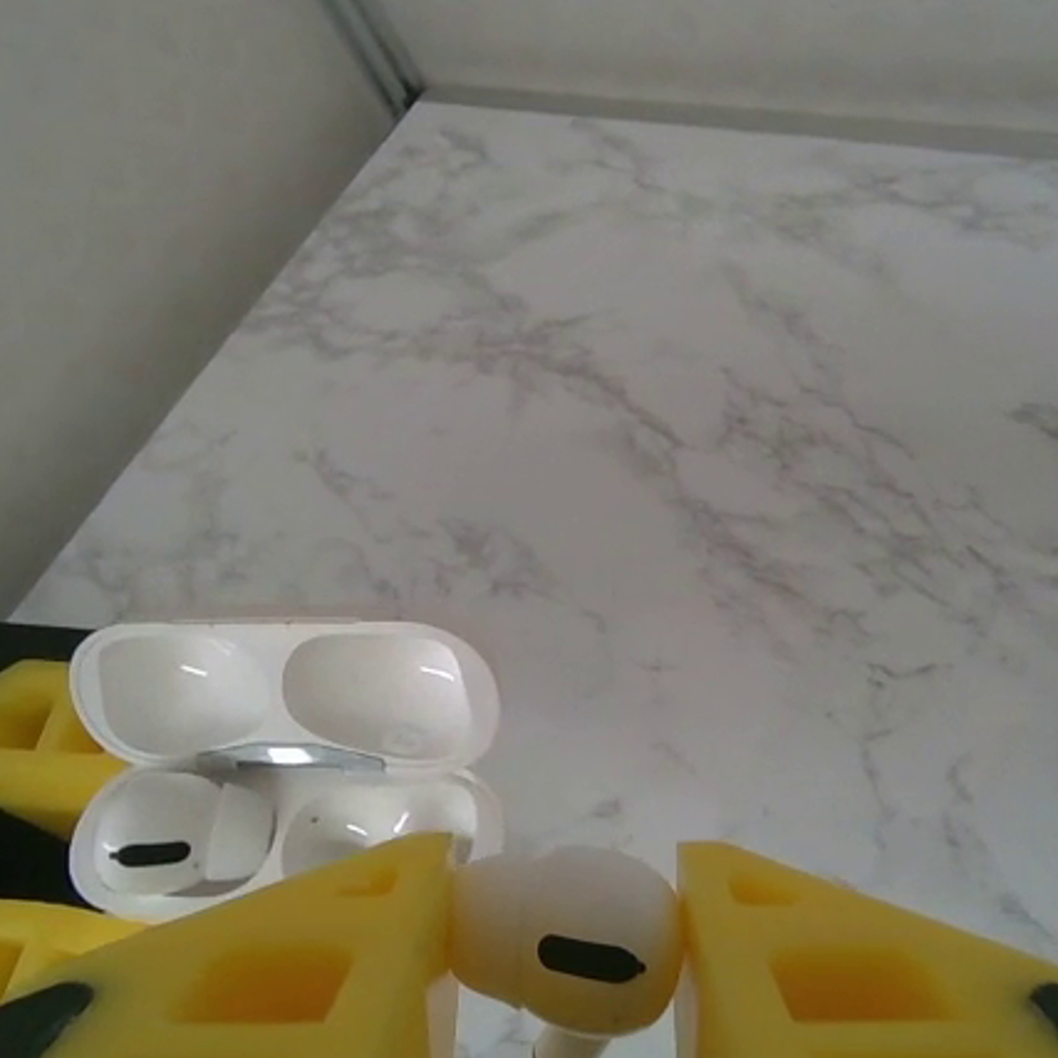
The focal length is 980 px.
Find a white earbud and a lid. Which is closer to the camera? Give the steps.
White earbud: pixel (568, 935), depth ≈ 8.2 cm
Lid: pixel (402, 695), depth ≈ 12.4 cm
Comparison: 8.2 < 12.4
Answer: white earbud
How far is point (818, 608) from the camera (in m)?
0.46
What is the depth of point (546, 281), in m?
0.65
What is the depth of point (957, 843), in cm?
38.7
